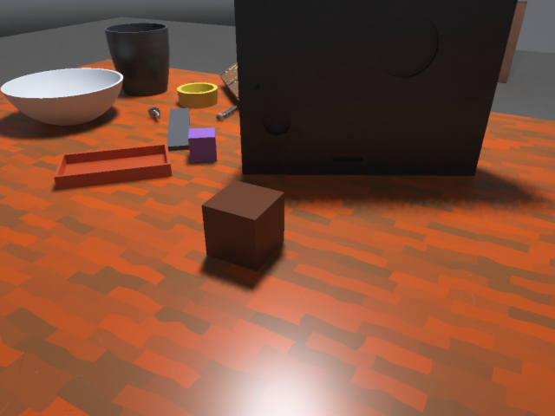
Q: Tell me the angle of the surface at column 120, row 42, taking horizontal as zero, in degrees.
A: 88 degrees
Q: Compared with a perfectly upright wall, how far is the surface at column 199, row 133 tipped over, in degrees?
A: 89 degrees
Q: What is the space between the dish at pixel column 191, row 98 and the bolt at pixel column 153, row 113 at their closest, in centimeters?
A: 4.3 cm
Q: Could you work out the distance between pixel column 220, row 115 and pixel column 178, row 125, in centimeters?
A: 5.4 cm
